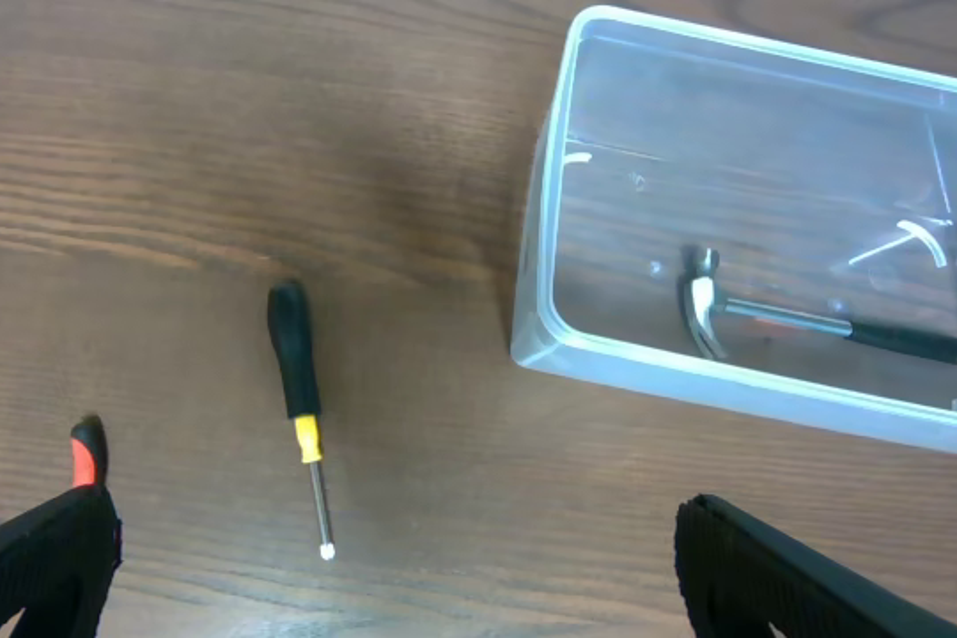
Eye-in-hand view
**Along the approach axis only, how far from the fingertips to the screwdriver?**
0.213 m

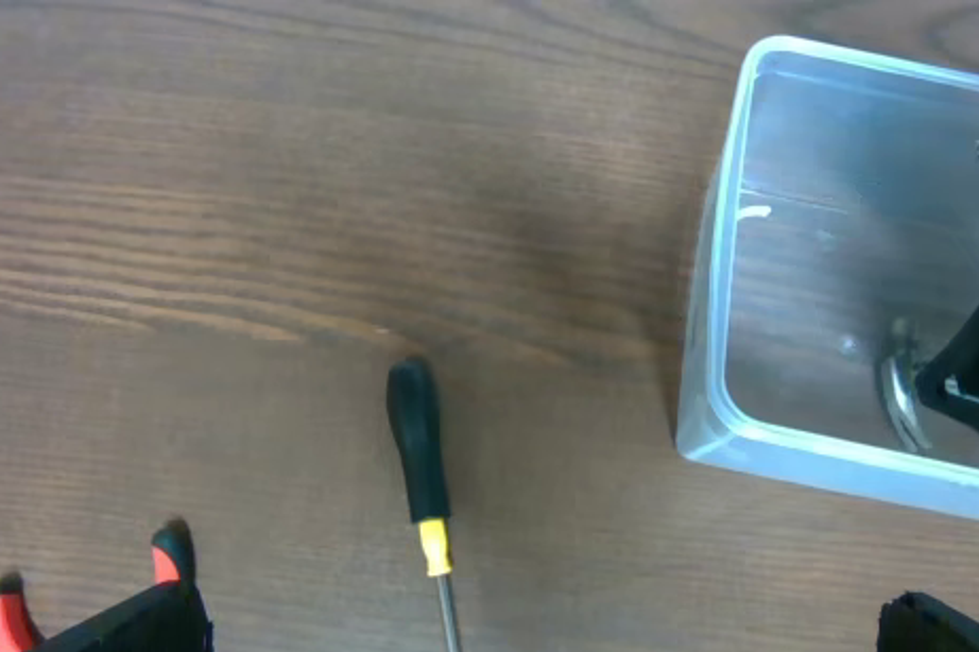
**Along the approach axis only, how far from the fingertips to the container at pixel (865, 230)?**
0.313 m

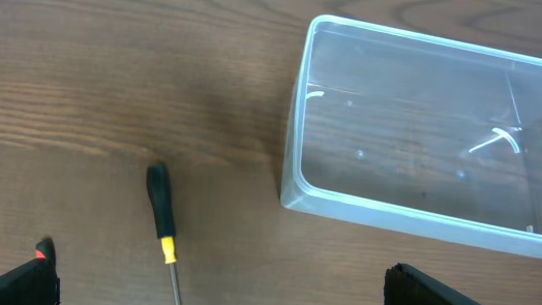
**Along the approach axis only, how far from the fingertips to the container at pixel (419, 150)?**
0.284 m

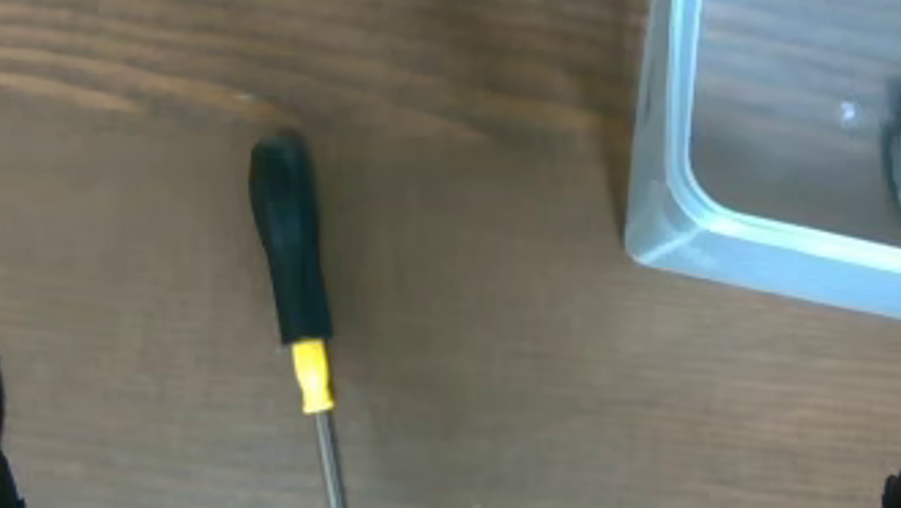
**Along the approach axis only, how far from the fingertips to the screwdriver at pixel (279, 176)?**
0.223 m

